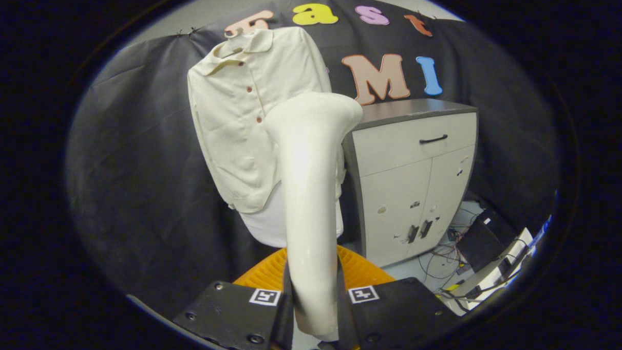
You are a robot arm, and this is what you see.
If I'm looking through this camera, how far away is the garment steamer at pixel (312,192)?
10.3 centimetres
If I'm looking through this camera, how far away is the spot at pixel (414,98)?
69.9 centimetres
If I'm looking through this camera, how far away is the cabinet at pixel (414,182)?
46.6 centimetres
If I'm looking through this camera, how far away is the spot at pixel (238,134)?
41.6 centimetres
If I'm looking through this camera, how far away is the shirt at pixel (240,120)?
40.0 centimetres
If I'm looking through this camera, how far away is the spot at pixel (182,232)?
45.8 centimetres
